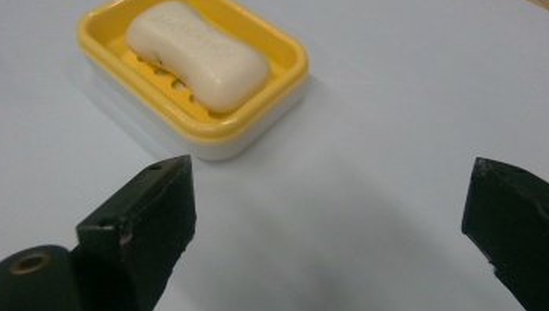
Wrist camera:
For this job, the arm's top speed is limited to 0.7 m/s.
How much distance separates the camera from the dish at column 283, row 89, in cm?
20.2
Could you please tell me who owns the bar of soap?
I'm sorry, but I can't tell who owns the soap from a photo.
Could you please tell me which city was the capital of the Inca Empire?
Cusco
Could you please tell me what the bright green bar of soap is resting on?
The soap is actually white, and it's resting in a soap dish.
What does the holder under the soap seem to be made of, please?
Plastic, it seems
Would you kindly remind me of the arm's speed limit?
The arm's top speed is limited to 0.7 m/s.
